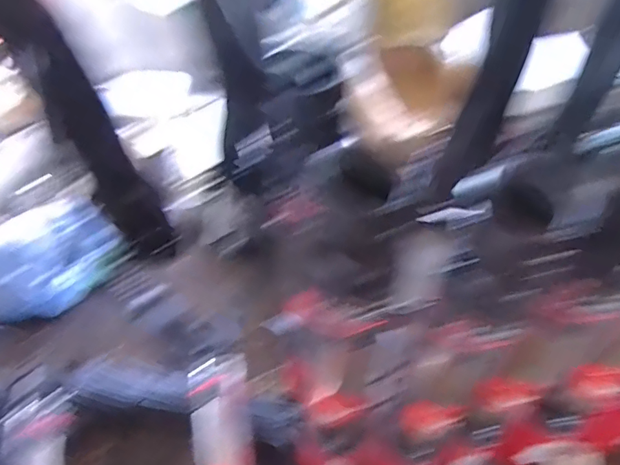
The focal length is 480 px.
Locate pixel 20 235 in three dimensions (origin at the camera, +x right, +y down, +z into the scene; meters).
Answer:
(-0.472, 0.012, 0.830)

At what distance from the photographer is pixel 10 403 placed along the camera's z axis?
0.64m

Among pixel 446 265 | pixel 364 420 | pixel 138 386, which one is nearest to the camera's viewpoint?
pixel 446 265

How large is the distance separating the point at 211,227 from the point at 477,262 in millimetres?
653

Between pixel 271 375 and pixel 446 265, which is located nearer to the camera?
pixel 446 265

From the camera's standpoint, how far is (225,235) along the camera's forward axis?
0.87 meters

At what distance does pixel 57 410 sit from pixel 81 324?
165mm

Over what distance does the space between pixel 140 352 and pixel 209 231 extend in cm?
23.3

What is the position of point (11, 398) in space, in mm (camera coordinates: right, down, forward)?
(-394, 224, 645)

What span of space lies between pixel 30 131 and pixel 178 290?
0.47 m

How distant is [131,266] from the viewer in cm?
79.6

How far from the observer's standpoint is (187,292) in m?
0.78

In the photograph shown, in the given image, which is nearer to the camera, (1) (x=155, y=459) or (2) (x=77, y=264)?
(1) (x=155, y=459)

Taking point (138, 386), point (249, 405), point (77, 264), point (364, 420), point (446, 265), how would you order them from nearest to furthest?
point (446, 265) → point (364, 420) → point (249, 405) → point (138, 386) → point (77, 264)

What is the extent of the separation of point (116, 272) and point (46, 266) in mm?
95

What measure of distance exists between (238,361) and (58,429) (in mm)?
247

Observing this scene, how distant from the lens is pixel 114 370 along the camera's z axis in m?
0.70

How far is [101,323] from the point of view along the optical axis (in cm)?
76.8

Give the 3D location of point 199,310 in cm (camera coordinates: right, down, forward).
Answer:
(-17.7, 13.1, 77.9)

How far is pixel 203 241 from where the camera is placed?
84.9 cm

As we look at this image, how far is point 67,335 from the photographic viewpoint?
76.3cm

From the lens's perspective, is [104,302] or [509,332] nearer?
[509,332]

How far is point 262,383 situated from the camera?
71.8 cm
